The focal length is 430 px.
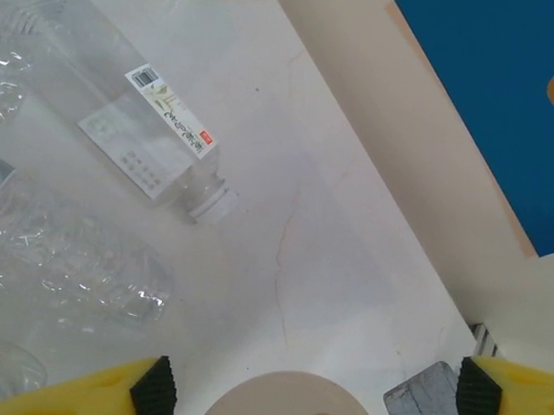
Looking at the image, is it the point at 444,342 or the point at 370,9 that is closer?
the point at 444,342

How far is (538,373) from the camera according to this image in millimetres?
76

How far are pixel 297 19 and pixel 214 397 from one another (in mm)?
559

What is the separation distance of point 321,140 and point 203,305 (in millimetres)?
291

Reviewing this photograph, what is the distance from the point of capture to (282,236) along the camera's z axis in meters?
0.438

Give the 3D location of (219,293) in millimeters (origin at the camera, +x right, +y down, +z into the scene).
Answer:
(-47, 71, 361)

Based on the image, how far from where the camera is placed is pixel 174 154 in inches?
13.60

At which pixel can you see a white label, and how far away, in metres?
(142, 119), 0.335 metres

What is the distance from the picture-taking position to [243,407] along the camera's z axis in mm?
100

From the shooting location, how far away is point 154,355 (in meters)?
0.305

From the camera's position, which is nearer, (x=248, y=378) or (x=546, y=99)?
(x=248, y=378)

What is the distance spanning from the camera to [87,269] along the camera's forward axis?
29.9cm

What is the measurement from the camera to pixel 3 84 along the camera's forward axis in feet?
0.875

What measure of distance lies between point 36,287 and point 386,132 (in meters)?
0.514

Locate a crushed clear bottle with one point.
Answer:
(65, 263)

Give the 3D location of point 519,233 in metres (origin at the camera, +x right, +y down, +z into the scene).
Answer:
(0.344, 0.037, 0.588)

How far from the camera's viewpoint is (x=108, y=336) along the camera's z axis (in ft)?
0.952

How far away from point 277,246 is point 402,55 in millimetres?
351

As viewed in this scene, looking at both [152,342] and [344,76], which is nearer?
[152,342]
